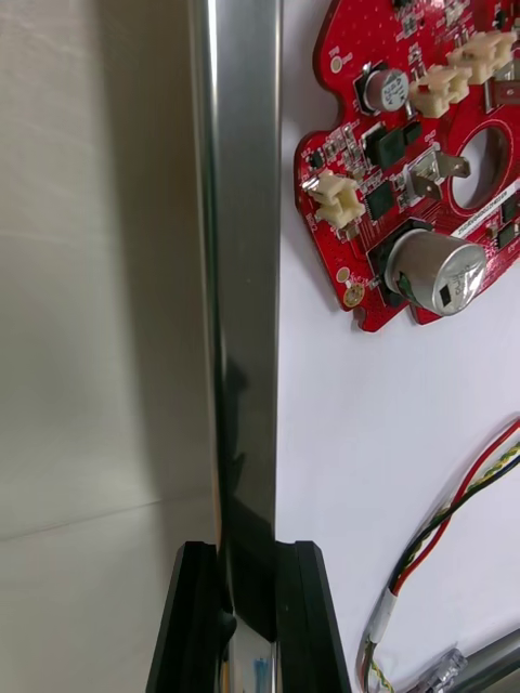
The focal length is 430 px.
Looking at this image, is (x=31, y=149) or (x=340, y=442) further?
(x=340, y=442)

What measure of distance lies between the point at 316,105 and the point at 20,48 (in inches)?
2.39

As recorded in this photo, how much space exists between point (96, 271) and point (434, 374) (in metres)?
0.12

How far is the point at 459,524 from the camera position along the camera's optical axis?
191 mm

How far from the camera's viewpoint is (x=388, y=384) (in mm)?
142

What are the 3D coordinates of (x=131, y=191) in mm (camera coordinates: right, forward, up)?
(-25, 88, 32)

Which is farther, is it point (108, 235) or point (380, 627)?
point (380, 627)

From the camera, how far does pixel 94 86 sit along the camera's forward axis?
7.9cm

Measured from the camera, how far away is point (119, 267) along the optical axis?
9.3cm

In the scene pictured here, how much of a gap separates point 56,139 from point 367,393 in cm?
11.0

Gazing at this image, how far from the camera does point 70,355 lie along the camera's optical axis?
94mm

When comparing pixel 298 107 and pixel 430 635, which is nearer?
pixel 298 107

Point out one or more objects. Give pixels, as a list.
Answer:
- red circuit board (417, 173)

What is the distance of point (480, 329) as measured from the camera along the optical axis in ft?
0.49

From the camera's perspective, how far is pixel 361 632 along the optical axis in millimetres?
195

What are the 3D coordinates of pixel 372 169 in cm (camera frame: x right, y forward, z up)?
(3.0, 10.6, 4.4)

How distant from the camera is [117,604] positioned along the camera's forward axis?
0.411ft
